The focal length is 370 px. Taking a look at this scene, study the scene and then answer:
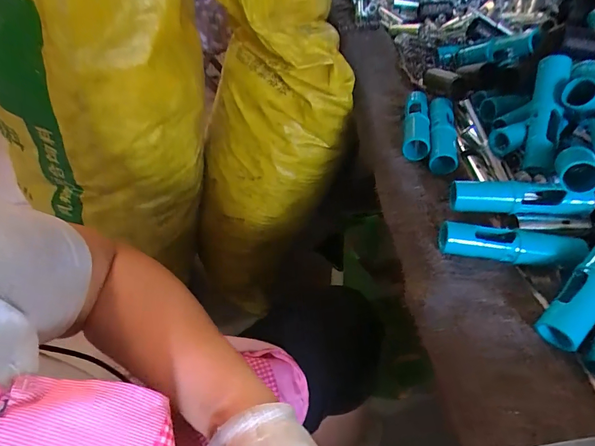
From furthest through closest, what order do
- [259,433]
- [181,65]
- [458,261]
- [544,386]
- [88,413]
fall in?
[181,65] > [458,261] > [544,386] > [259,433] > [88,413]

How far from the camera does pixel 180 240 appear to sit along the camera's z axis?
0.811m

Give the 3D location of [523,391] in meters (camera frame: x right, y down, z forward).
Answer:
(0.164, 0.122, 0.269)

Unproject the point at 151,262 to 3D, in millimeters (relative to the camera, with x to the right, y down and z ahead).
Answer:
(-137, 37, 347)

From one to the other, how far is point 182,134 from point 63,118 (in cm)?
20.3

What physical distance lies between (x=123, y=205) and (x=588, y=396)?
0.665 meters

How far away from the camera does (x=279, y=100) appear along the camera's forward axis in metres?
0.621

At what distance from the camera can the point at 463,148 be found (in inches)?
18.42

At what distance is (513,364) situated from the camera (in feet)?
0.919

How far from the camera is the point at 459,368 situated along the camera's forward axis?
29.1 centimetres

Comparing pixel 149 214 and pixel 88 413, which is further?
pixel 149 214

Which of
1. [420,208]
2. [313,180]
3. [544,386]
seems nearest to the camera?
[544,386]

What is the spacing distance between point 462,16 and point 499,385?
2.150 ft

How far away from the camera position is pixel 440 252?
0.346 meters

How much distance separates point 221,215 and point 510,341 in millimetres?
598

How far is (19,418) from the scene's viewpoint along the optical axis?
6.77 inches

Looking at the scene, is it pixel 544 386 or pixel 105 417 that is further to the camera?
pixel 544 386

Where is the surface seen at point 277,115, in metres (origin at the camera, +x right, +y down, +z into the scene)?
(-0.034, -0.180, 0.623)

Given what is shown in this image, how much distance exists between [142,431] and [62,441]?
0.128 feet

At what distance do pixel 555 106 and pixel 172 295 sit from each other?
16.28 inches

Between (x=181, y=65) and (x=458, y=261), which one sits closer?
(x=458, y=261)

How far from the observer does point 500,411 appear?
0.268 metres

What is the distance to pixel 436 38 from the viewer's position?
0.657 m
